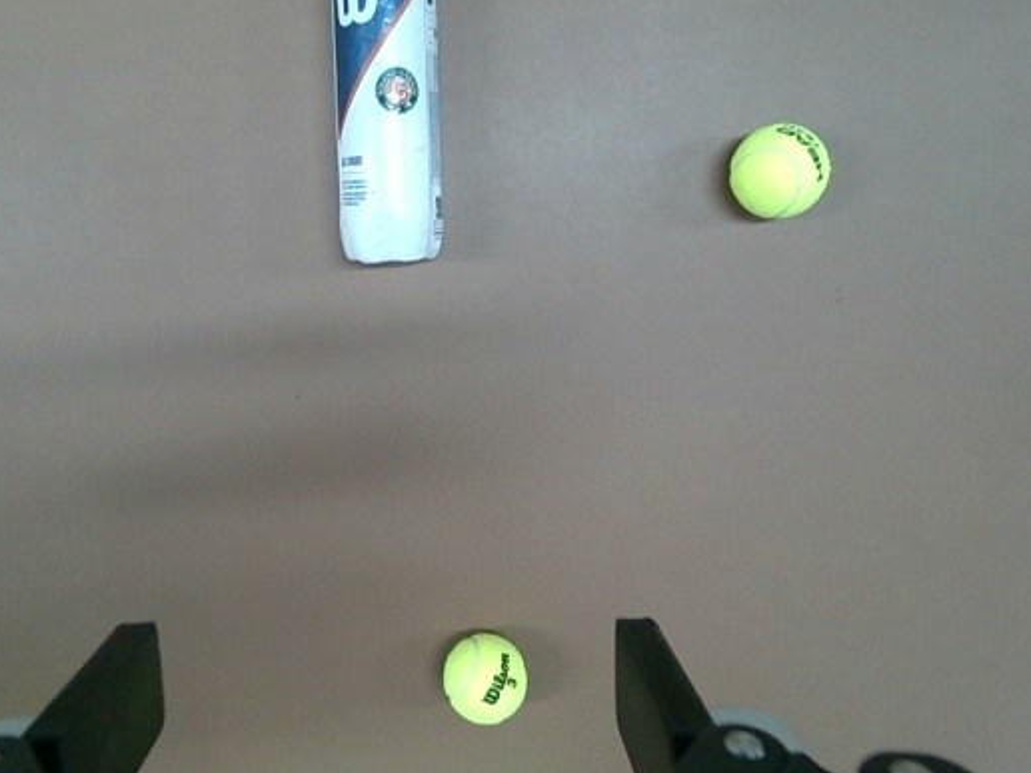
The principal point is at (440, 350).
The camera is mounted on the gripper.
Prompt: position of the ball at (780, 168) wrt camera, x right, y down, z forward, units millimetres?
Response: 237, -127, 536

